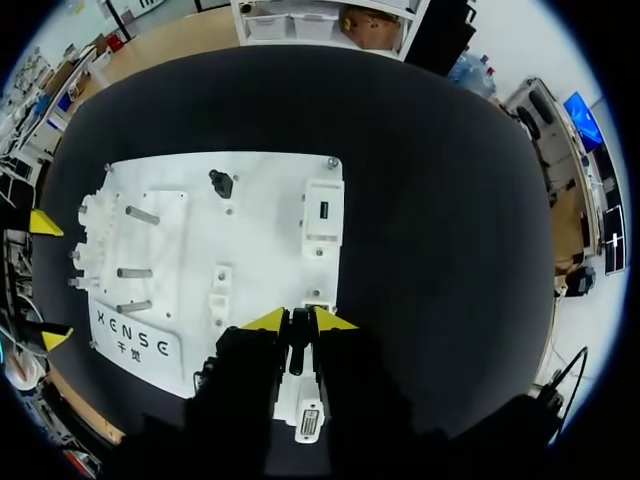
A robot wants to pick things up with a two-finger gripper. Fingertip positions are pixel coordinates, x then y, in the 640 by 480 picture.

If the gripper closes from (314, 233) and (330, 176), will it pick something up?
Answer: No

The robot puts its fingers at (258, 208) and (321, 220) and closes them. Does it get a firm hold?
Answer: No

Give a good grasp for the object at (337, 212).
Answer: [[289, 215], [353, 218]]

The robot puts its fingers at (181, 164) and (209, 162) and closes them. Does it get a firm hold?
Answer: No

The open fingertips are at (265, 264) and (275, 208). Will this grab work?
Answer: No

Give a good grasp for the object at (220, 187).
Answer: [[210, 189], [245, 191]]

